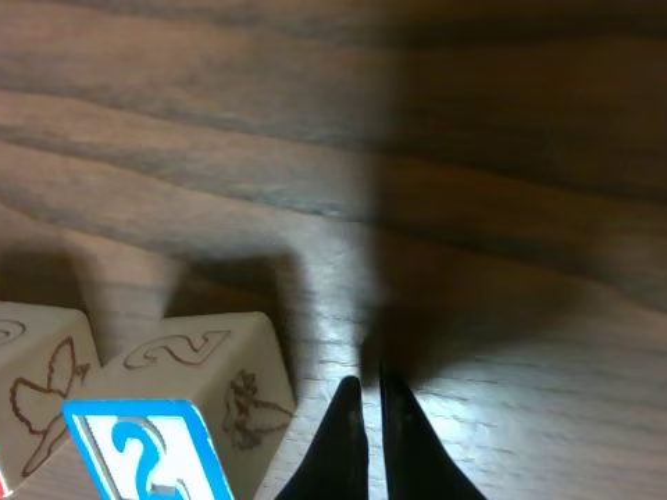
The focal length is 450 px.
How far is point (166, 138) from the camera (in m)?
0.09
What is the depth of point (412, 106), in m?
0.08
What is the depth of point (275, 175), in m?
0.09
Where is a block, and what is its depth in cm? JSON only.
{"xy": [179, 415], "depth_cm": 7.7}
